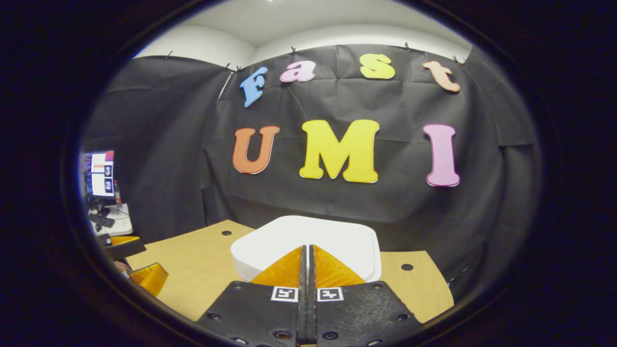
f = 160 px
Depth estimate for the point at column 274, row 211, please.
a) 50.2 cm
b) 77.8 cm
b
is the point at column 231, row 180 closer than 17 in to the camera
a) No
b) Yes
a
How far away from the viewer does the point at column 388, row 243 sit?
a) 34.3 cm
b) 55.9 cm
b
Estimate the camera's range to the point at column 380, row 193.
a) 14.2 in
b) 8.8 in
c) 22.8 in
c
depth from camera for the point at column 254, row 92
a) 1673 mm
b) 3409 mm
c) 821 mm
c
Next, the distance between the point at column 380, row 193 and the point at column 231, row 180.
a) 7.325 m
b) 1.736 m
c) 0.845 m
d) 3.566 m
c
